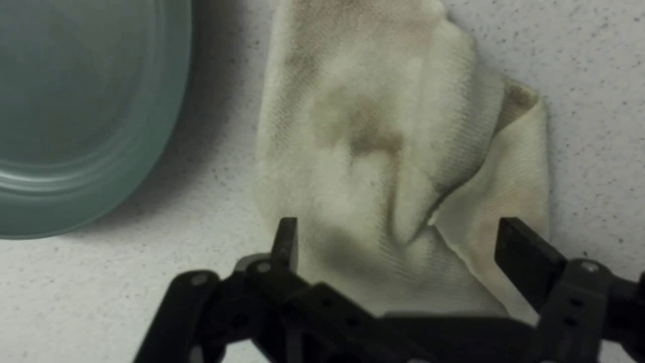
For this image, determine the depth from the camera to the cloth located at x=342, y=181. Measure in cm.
17.2 centimetres, roughly.

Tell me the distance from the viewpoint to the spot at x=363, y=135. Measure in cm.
It's roughly 17.2 centimetres from the lens.

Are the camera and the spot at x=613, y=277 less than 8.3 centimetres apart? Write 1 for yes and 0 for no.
0

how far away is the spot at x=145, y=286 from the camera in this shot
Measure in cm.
That's 25.2 centimetres.

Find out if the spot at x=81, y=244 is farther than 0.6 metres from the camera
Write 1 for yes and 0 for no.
0

